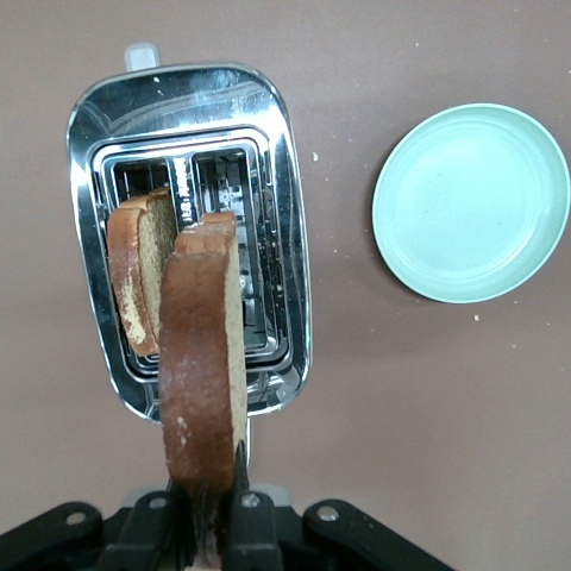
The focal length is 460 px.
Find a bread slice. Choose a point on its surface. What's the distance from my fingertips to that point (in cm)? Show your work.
Where the fingertips would meet: pixel (212, 464), depth: about 16.4 cm
Bread slice: pixel (140, 228), depth: about 28.4 cm
Ahead = object depth - fingertip depth = 28.4 - 16.4 = 12.0 cm
Right of the fingertips: about -5.2 cm
Down from the fingertips: about -10.0 cm
Total distance = sqrt(ahead^2 + right^2 + down^2) = sqrt(12.0^2 + (-5.2)^2 + (-10.0)^2) = 16.5 cm
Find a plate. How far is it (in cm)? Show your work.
Position in the image: (471, 201)
Opposite edges: (471, 105), (471, 301)
Apparent span = 301 - 105 = 196 px
Real span: about 19.8 cm
Depth = focal length * real span / apparent span = 460 * 19.8 / 196 = 46.5 cm
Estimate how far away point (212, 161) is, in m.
0.31
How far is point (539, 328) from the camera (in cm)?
51.5
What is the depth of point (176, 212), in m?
0.31
